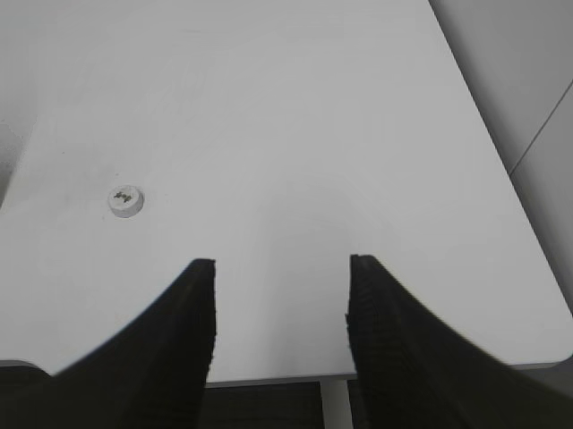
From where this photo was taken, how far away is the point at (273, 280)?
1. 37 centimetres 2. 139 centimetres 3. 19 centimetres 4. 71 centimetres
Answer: 1. 37 centimetres
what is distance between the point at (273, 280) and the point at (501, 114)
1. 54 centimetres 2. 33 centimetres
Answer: 2. 33 centimetres
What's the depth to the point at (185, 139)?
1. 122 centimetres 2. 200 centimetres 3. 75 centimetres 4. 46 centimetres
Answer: 4. 46 centimetres
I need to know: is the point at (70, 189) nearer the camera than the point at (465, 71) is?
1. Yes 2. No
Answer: 1. Yes
